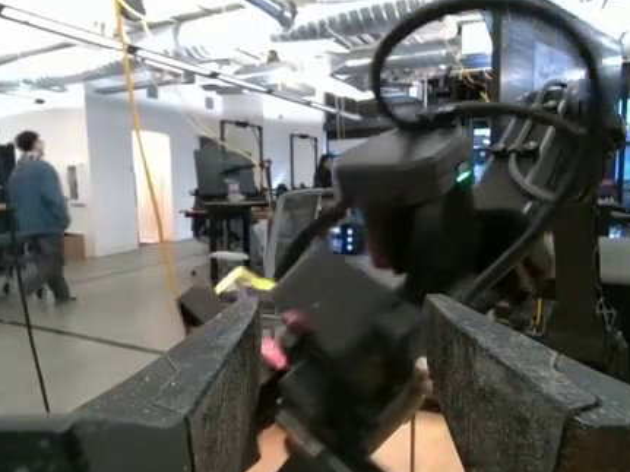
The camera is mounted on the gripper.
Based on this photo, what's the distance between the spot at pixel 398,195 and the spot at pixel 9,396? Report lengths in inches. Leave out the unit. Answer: 111.1
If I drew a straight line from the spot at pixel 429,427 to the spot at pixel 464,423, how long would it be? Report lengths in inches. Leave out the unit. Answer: 23.0
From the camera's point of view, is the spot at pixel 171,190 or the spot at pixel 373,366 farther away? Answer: spot at pixel 171,190
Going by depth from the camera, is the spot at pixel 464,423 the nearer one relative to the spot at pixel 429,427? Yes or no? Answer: Yes
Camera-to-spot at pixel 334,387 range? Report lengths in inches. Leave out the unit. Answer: 8.5
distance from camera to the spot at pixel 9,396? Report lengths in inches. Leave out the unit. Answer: 93.4
